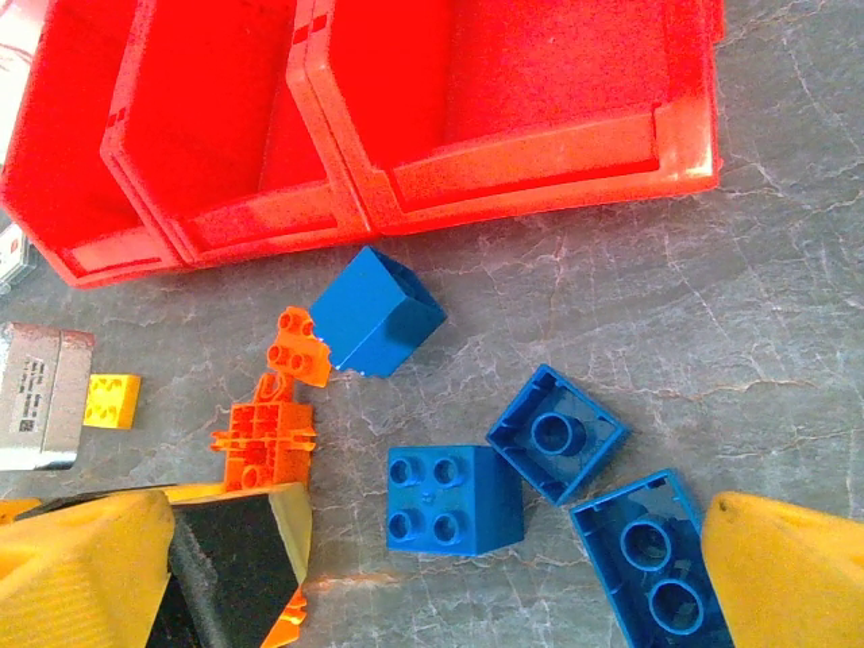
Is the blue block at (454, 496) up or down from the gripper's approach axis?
Down.
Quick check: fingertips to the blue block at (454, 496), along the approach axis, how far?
~5.1 cm.
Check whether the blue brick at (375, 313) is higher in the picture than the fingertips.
Yes.
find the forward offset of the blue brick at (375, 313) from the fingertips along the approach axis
~11.1 cm.
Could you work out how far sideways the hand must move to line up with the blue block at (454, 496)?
0.5 cm right.
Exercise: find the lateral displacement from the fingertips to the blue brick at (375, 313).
2.4 cm left.
